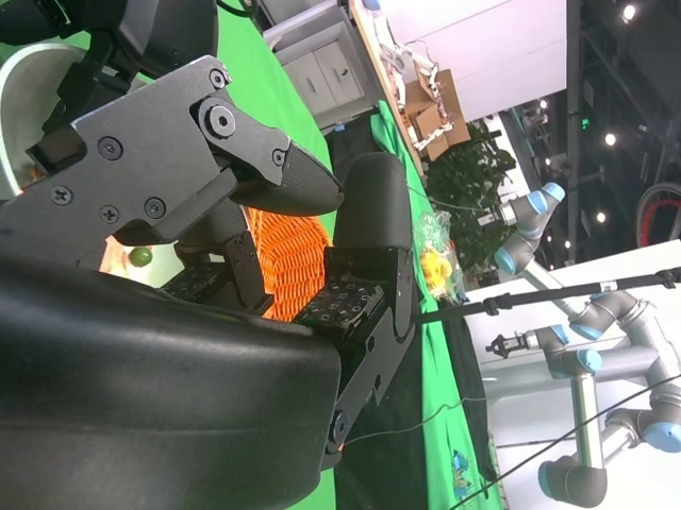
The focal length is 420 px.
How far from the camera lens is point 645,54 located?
12.868 feet

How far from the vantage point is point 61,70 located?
0.877 feet

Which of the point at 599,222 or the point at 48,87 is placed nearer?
the point at 48,87

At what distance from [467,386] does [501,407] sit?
2.570 feet

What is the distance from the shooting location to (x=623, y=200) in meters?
5.540

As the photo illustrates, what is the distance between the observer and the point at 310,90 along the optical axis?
2.271 m

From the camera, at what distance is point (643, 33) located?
3.813 m

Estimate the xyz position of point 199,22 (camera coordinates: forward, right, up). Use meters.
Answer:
(0.290, -0.104, 0.164)

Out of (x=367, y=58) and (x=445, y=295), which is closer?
(x=445, y=295)

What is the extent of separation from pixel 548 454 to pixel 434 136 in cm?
168.8

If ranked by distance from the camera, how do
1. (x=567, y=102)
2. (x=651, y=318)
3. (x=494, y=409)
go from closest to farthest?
(x=651, y=318)
(x=494, y=409)
(x=567, y=102)

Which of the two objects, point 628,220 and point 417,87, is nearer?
point 417,87

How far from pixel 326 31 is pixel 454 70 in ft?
2.914

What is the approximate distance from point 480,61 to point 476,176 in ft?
7.050

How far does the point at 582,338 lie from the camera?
1.588 m

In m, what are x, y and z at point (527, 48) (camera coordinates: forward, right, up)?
(2.457, 1.087, 1.236)

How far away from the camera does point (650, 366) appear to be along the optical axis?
146.4 cm

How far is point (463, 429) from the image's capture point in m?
1.031

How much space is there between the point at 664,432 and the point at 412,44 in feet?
7.173

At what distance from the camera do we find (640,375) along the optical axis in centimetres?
147.7

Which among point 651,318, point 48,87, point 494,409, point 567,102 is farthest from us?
point 567,102

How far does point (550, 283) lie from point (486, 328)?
32.7 cm

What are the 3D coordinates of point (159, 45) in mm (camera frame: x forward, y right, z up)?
(266, -122, 136)
